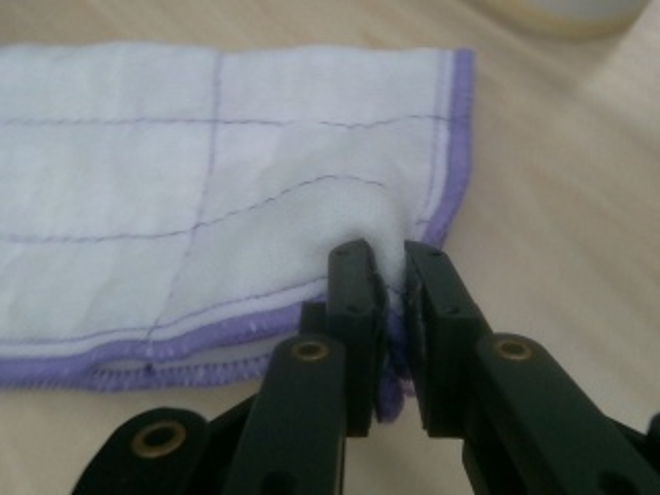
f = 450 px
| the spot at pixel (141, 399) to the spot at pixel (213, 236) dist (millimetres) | 50 |
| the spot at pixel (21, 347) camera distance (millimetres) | 128 |
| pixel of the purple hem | (450, 155) |
